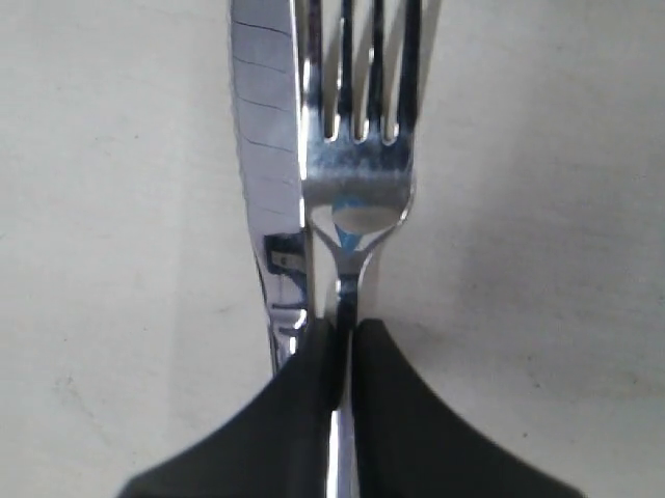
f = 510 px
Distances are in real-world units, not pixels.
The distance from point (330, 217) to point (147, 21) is 0.067 metres.
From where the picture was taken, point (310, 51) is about 0.103 metres away.
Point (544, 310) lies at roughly 0.114 metres from the camera.
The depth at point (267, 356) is 0.135 metres.
